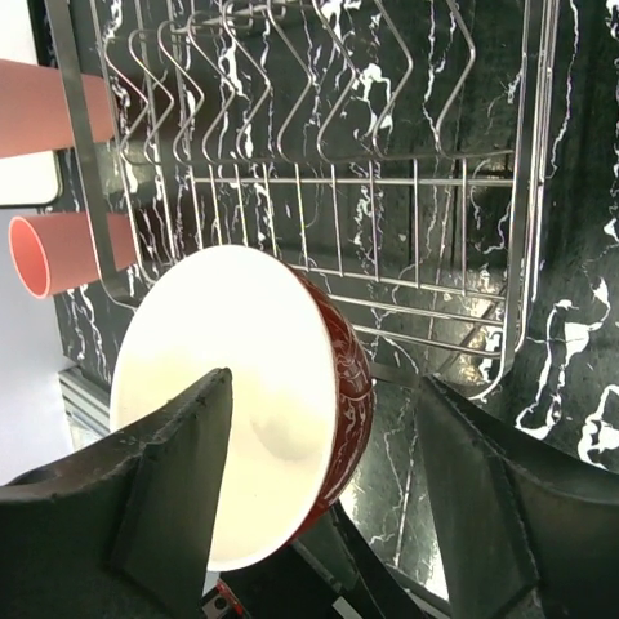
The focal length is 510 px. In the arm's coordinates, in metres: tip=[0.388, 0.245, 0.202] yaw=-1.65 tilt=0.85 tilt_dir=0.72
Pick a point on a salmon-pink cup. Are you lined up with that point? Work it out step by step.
Salmon-pink cup: pixel (5, 106)
Where the gripper would land if lowered straight down: (334, 372)
Error right in the image ≈ -0.392 m
Error up in the image ≈ 0.100 m
Image right, in the arm's axes = (cos(yaw), sin(yaw)) = (cos(-1.65), sin(-1.65)) = (-0.079, -0.997)
Image up, in the arm's axes = (-sin(yaw), cos(yaw)) = (0.997, -0.079)
Move = error right × image right + error up × image up = -0.392 × (-0.079, -0.997) + 0.100 × (0.997, -0.079) = (0.131, 0.383) m
New position = tip + move = (0.388, 0.245) + (0.131, 0.383) = (0.519, 0.628) m
Length of the move = √(0.131² + 0.383²) = 0.405 m
Lined up (within 0.02 m)? 0.405 ≥ 0.02, so no
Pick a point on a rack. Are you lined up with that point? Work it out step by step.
Rack: pixel (270, 136)
Where the gripper would land if lowered straight down: (334, 372)
Error right in the image ≈ -0.201 m
Error up in the image ≈ 0.074 m
Image right, in the arm's axes = (cos(yaw), sin(yaw)) = (cos(-1.65), sin(-1.65)) = (-0.079, -0.997)
Image up, in the arm's axes = (-sin(yaw), cos(yaw)) = (0.997, -0.079)
Move = error right × image right + error up × image up = -0.201 × (-0.079, -0.997) + 0.074 × (0.997, -0.079) = (0.090, 0.195) m
New position = tip + move = (0.388, 0.245) + (0.090, 0.195) = (0.478, 0.440) m
Length of the move = √(0.090² + 0.195²) = 0.215 m
Lined up (within 0.02 m)? 0.215 ≥ 0.02, so no
